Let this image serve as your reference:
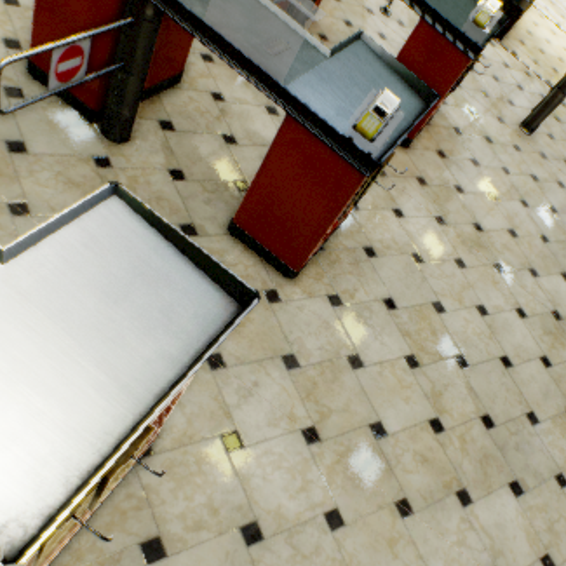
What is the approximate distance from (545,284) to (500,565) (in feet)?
8.87

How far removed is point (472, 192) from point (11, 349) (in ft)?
14.9

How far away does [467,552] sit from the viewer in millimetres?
2779

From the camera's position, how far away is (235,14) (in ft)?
9.92

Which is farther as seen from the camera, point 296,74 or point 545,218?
point 545,218

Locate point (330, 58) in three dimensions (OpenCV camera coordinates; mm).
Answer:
(263, -1193, 3206)

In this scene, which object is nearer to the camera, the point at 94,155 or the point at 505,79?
the point at 94,155

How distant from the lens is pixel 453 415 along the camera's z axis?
336 centimetres

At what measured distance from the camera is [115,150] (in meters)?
3.50

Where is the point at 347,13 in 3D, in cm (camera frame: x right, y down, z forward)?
(69, -278, 626)

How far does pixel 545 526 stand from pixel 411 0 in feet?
12.5

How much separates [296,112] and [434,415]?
189 centimetres

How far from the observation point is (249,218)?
10.8 ft

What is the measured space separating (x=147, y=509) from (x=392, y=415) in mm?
1512

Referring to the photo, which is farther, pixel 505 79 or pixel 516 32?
pixel 516 32

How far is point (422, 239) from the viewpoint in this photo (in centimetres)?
436

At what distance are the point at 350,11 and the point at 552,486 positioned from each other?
5187 mm

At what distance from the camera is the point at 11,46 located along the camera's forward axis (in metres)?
3.66

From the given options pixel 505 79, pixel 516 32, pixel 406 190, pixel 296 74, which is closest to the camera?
pixel 296 74

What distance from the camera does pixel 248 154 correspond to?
404 cm

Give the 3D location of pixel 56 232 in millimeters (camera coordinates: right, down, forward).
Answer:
(-675, -139, 1729)

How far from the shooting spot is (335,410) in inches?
118

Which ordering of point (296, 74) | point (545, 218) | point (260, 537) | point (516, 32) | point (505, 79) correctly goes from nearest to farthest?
point (260, 537) → point (296, 74) → point (545, 218) → point (505, 79) → point (516, 32)
